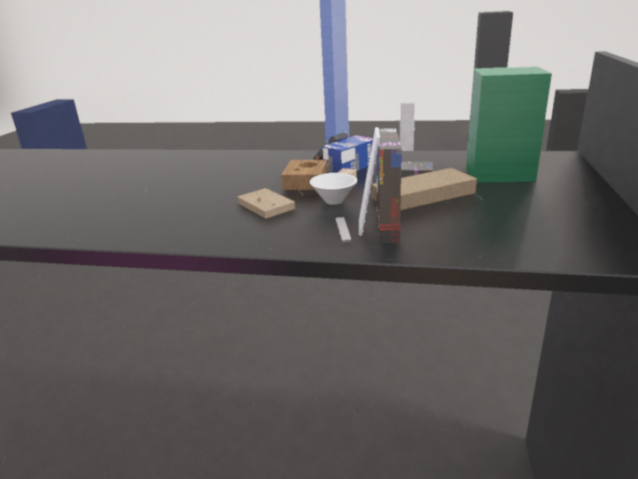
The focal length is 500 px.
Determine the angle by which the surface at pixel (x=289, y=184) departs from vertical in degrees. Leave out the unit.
0
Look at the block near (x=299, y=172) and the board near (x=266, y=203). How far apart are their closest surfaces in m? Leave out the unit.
0.038
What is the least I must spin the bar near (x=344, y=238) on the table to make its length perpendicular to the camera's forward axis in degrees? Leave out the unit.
85
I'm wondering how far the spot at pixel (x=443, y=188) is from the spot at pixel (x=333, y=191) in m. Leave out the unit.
0.197
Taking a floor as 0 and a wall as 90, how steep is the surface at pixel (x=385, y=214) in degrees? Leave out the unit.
90
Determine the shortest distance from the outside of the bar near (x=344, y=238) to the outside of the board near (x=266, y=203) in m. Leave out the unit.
0.095
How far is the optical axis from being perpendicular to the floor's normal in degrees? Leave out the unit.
26
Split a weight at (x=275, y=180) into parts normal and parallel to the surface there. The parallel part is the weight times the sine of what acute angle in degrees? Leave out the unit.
0
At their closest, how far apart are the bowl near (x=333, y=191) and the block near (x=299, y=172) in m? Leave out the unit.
0.027
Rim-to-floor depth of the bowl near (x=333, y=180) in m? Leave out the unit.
0.038
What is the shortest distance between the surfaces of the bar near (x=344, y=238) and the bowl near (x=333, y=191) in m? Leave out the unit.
0.057
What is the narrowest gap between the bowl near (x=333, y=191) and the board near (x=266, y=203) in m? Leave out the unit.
0.043
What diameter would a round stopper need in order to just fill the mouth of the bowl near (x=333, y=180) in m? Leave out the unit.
0.077
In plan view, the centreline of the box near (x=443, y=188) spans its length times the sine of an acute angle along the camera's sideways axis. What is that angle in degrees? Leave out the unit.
68
